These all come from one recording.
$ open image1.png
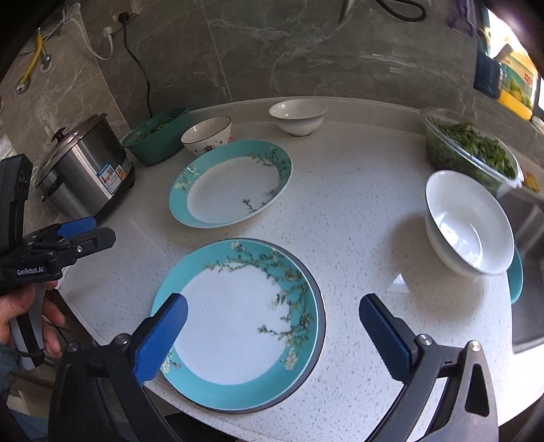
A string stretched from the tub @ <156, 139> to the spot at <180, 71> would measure 7.9 inches.
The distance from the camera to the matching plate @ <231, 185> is 12.4 inches.
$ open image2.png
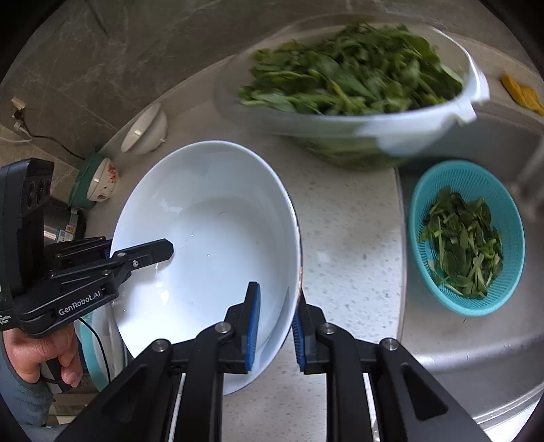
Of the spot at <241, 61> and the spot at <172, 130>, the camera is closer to the spot at <241, 61>.
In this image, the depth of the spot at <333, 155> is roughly 5.1 inches.
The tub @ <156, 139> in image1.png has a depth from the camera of 15.0 inches.
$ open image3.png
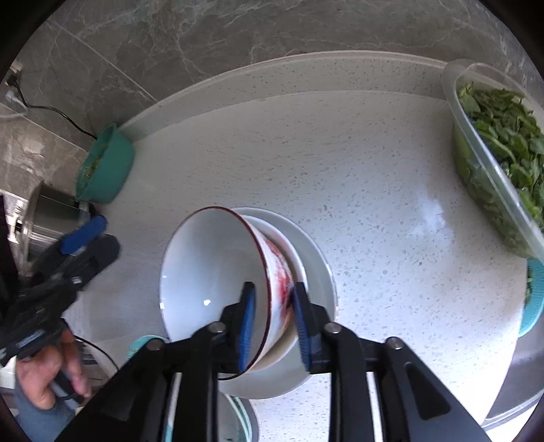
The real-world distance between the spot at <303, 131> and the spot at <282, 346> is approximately 8.6 inches.
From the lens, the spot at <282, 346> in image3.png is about 4.8 inches away.
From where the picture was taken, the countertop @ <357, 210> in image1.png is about 9.9 inches away.
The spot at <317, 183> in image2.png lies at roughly 5.9 inches from the camera.
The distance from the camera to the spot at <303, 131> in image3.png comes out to 8.7 inches.
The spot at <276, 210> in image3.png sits 8.2 inches from the camera.
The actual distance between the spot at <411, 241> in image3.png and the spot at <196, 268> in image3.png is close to 7.2 inches.
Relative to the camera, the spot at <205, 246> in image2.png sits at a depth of 6.1 inches.
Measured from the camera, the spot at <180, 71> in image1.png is 14.4 inches away.
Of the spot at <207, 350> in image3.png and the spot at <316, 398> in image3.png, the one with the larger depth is the spot at <316, 398> in image3.png.
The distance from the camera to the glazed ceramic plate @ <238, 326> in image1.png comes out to 7.5 inches.
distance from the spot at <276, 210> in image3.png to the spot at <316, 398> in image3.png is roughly 7.5 inches
